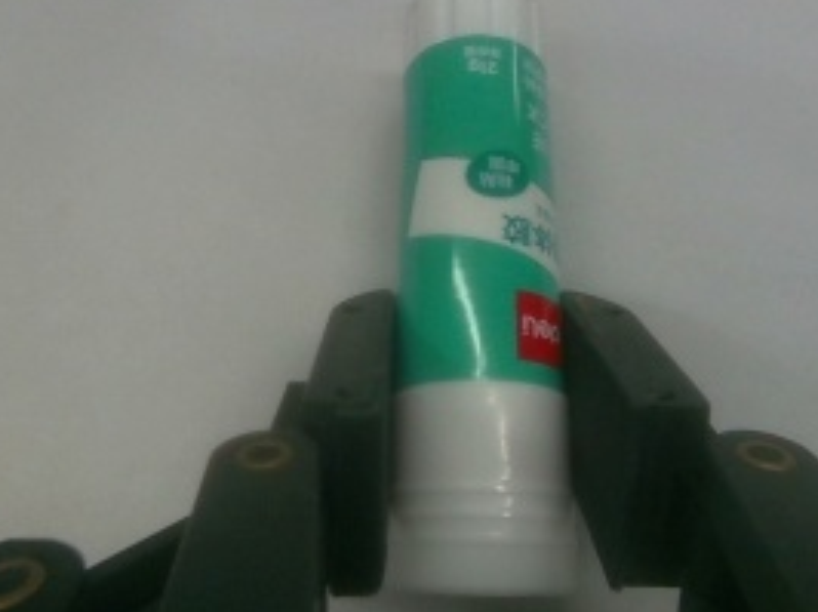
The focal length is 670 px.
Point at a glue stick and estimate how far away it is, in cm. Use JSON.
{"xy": [481, 484], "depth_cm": 7.4}
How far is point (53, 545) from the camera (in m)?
0.062
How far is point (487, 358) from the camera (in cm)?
7.7
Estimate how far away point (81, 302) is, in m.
0.119
